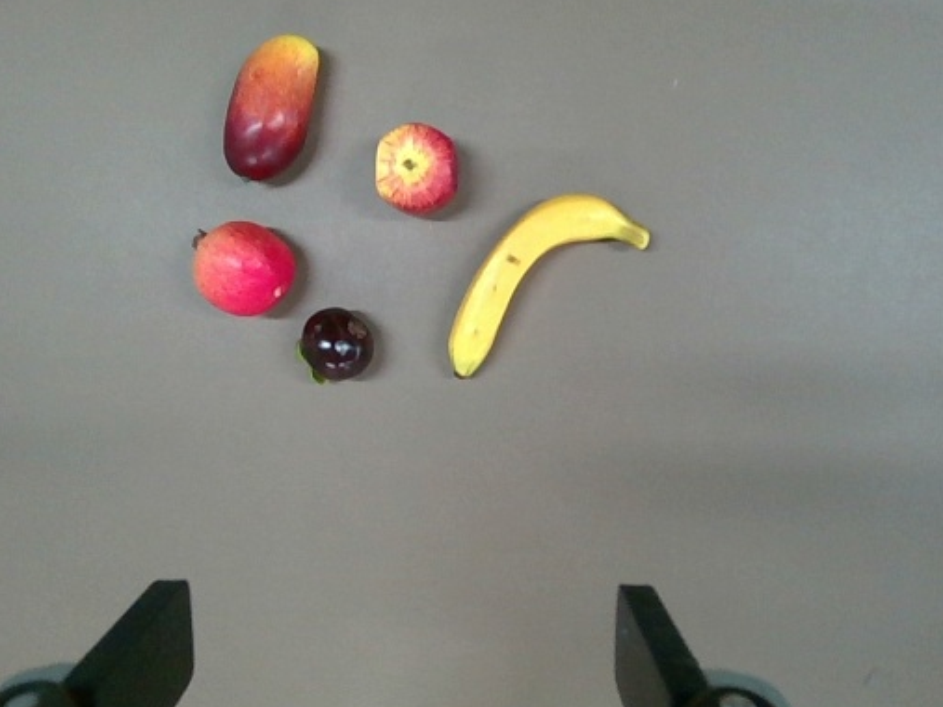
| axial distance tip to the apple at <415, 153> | 15.9 in |
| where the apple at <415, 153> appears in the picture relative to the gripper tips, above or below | above |
